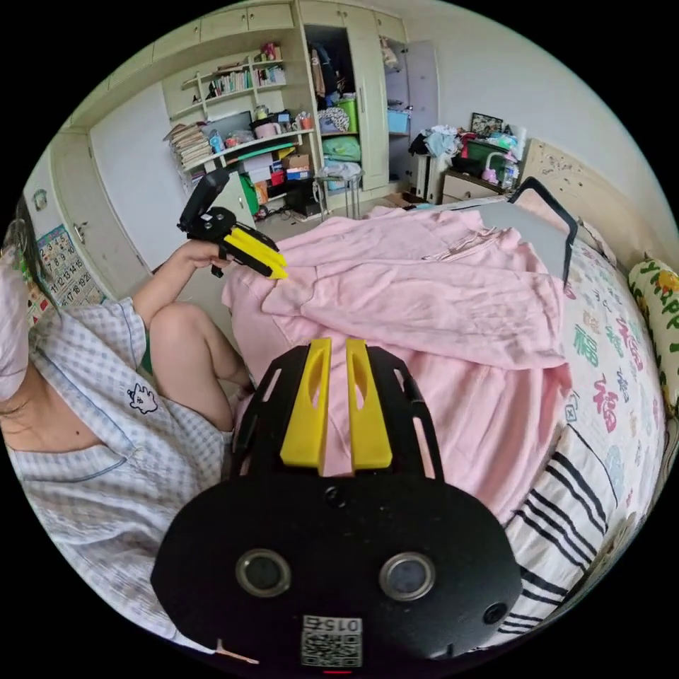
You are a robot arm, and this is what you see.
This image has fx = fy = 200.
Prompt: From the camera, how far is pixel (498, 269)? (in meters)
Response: Roughly 0.350 m.

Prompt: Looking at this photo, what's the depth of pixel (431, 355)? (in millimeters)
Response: Roughly 248 mm.

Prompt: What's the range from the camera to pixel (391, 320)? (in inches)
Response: 11.5 in from the camera.

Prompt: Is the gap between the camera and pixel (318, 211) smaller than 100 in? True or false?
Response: True

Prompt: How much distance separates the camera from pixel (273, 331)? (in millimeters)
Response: Its depth is about 301 mm.

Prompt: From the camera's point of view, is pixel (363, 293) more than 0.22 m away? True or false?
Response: True

